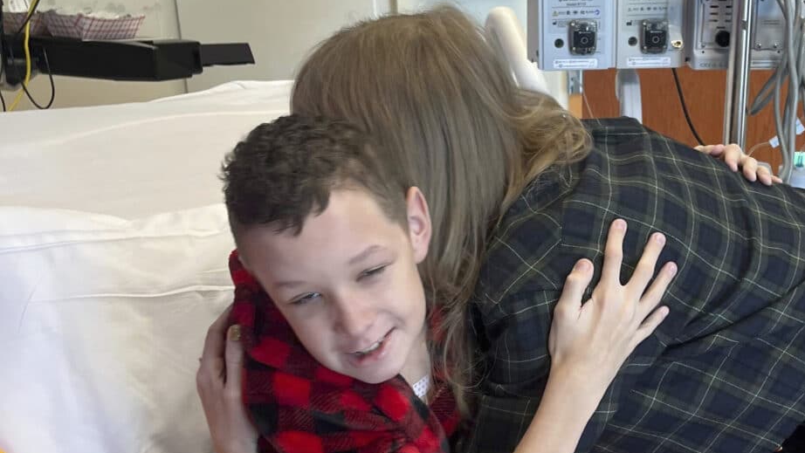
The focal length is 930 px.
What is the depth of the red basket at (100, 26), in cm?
263.9
